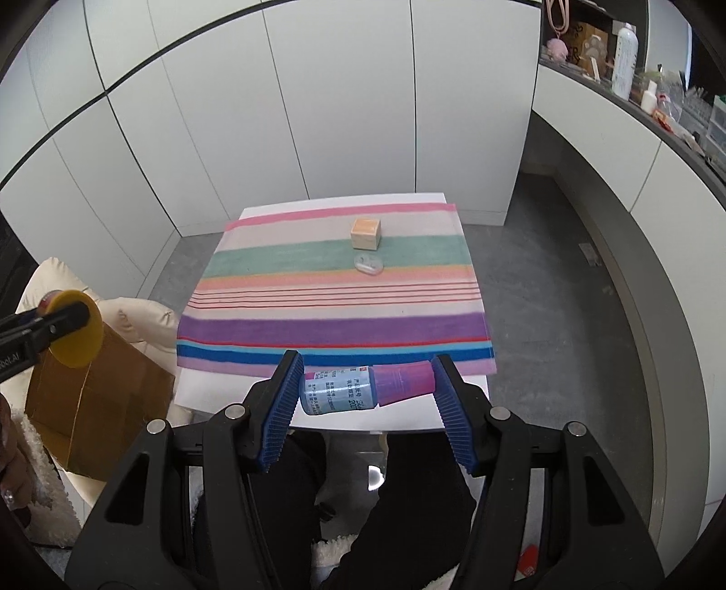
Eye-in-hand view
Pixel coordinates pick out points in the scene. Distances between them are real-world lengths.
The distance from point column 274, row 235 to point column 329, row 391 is 579 mm.
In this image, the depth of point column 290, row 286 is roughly 532 mm.
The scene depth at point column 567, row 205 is 1278 mm.
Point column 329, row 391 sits 108 mm from the camera.
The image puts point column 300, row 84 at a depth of 764 mm.
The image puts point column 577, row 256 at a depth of 1053 mm.
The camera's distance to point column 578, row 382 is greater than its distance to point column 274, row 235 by 109 mm.
